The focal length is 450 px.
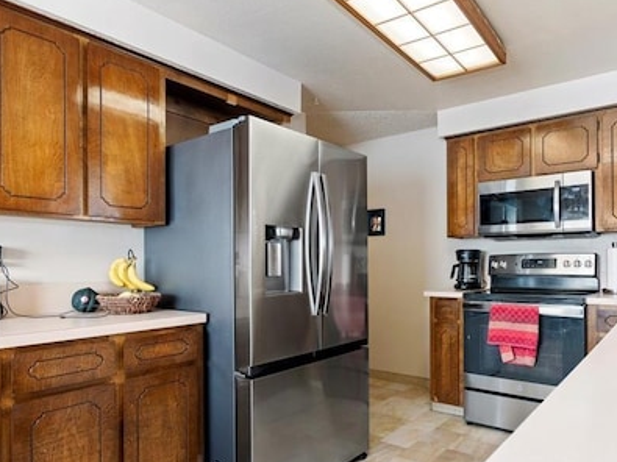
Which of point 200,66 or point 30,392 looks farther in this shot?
point 200,66

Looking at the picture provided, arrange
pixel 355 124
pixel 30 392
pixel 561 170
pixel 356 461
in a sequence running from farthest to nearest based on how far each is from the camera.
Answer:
1. pixel 355 124
2. pixel 561 170
3. pixel 356 461
4. pixel 30 392

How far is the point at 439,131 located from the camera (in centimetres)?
379

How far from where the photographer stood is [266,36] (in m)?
2.64

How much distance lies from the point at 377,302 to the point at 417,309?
0.46 m

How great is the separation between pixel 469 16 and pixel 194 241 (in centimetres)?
174

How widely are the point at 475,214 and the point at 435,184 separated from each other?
785mm

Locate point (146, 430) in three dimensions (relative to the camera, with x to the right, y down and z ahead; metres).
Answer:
(-0.70, 0.87, 1.94)

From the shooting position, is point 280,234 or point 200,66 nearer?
point 280,234

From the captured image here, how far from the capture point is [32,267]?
224 cm

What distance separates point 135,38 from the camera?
2364 mm

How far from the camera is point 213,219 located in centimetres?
219

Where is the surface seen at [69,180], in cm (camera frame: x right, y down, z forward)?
(-106, -22, 211)

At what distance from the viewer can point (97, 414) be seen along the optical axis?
1801 millimetres

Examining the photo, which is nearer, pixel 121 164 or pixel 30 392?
pixel 30 392

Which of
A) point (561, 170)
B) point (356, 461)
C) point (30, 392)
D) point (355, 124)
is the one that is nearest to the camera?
point (30, 392)

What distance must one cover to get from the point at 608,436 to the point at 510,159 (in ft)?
10.4

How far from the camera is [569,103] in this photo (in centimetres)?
312

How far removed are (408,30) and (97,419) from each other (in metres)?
2.33

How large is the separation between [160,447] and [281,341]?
705 millimetres

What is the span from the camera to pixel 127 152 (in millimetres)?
2310

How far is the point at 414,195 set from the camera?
440cm

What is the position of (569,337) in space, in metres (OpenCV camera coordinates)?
(1.67, 0.69, 2.69)
